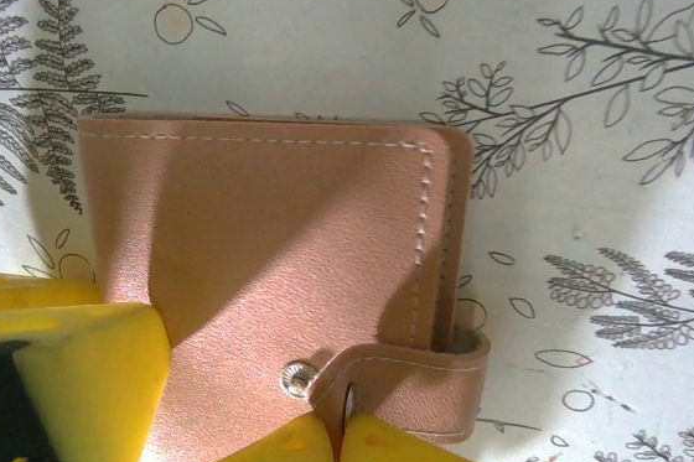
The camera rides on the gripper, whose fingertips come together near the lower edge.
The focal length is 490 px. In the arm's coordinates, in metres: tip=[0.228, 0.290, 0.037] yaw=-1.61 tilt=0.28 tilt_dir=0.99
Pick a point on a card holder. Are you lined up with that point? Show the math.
Card holder: at (283, 243)
Where the gripper would land: (359, 374)
Gap right in the image ≈ -0.011 m
Gap up in the image ≈ 0.038 m
Image right, in the arm's axes = (cos(yaw), sin(yaw)) = (cos(-1.61), sin(-1.61)) = (-0.039, -0.999)
Image up, in the arm's axes = (-sin(yaw), cos(yaw)) = (0.999, -0.039)
Move = gap right × image right + gap up × image up = -0.011 × (-0.039, -0.999) + 0.038 × (0.999, -0.039) = (0.038, 0.010) m
Target = tip + move = (0.228, 0.290) + (0.038, 0.010) = (0.266, 0.300) m
Distance to move = √(0.038² + 0.010²) = 0.039 m
Lined up (within 0.02 m)? 0.039 ≥ 0.02, so no
